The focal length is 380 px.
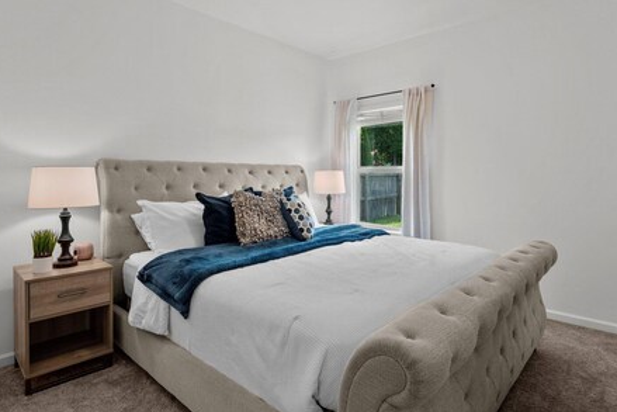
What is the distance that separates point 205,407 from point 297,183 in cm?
264

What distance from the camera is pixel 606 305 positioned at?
9.76 feet

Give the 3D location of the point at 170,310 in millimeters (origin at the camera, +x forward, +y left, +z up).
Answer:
(2061, 729, -541)

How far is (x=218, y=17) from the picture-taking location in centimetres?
343

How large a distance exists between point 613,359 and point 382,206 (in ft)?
7.84

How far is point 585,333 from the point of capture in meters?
2.94

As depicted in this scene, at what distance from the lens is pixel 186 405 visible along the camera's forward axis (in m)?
1.94

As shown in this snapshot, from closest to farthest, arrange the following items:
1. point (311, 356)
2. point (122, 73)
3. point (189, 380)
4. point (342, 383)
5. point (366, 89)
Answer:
point (342, 383) < point (311, 356) < point (189, 380) < point (122, 73) < point (366, 89)

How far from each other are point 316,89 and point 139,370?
345 centimetres

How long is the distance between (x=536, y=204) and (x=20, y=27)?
13.1ft

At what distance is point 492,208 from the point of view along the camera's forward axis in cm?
345

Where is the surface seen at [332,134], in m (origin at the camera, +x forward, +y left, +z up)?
(4.67, -0.30, 0.90)

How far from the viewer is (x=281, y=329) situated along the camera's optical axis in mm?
1455

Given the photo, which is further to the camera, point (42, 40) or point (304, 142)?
point (304, 142)

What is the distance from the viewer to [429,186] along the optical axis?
3.78m

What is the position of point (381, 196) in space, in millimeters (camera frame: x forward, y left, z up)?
(4446, -849, 130)

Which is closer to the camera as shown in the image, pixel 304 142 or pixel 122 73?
pixel 122 73

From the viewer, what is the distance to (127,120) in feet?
9.48

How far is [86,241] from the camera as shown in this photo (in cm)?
272

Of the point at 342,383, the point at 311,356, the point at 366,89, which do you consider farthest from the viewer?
the point at 366,89

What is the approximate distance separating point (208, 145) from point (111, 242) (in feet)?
4.07

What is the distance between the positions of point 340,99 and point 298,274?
10.2ft

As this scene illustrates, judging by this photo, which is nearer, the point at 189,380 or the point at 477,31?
the point at 189,380
